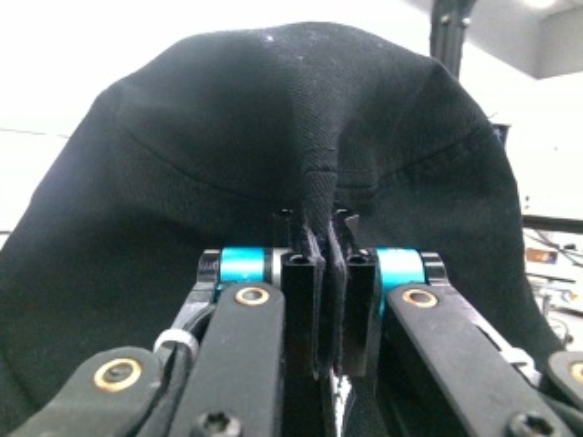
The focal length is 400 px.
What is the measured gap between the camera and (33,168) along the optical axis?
4.504ft

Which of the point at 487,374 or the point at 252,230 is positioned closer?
the point at 487,374

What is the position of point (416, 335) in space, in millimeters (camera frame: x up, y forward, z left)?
(-19, 66, -20)

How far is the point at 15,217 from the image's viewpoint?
134.5 cm

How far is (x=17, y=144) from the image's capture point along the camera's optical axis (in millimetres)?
1334

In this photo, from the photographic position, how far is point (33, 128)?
1.379m

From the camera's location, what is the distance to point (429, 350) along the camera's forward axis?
0.204ft

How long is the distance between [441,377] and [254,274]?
0.043 meters

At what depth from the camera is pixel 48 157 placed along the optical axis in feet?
4.613

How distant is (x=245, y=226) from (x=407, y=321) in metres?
0.073

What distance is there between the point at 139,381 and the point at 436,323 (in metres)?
0.049

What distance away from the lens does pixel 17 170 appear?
4.386ft

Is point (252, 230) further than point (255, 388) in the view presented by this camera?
Yes

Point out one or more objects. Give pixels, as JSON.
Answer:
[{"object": "hat", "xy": [252, 164]}]

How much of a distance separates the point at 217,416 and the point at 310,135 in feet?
0.240

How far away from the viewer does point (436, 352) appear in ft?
0.203

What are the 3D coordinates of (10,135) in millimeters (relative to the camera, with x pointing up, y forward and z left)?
(288, 1318, 976)
